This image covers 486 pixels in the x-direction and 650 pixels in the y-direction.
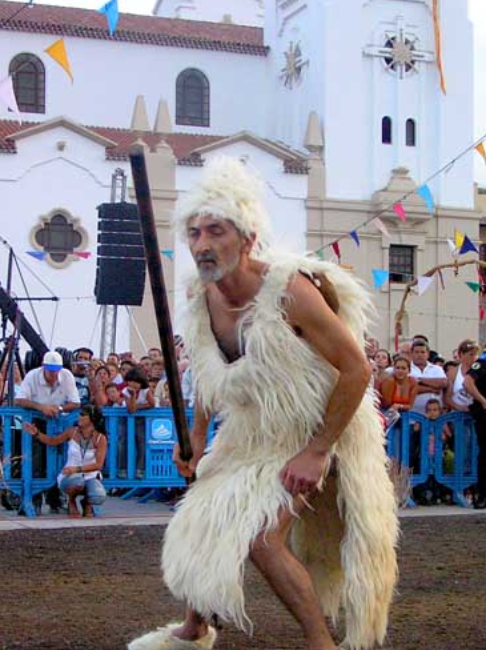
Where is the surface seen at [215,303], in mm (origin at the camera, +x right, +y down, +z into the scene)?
(-113, -88, 4852)

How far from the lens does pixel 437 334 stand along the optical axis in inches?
1660

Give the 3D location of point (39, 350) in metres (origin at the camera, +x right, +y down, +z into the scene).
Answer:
(-3.11, 0.40, 18.17)

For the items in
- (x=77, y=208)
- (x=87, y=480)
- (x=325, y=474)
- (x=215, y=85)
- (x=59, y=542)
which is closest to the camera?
(x=325, y=474)

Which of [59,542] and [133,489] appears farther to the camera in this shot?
[133,489]

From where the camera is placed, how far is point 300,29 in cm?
4494

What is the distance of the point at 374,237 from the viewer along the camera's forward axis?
138ft

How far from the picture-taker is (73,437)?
11328 millimetres

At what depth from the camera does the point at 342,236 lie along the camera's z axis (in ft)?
136

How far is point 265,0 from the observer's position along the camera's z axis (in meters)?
47.5

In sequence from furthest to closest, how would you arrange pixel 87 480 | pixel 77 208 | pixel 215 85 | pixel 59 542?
pixel 215 85 → pixel 77 208 → pixel 87 480 → pixel 59 542

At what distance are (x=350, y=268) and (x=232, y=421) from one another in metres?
1.09

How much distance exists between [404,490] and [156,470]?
2.49m

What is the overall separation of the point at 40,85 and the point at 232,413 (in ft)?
131

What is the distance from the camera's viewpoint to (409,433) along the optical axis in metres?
12.5

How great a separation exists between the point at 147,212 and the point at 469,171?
40.4 meters

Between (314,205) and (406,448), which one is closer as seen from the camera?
(406,448)

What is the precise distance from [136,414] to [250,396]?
284 inches

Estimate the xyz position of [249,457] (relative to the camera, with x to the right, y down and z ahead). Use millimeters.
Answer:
(27, 525, 4709)

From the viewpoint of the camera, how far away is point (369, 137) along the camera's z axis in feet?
142

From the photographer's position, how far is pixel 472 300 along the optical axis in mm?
42789

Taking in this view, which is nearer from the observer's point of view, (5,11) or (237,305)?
(237,305)

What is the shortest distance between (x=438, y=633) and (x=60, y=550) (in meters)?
3.74
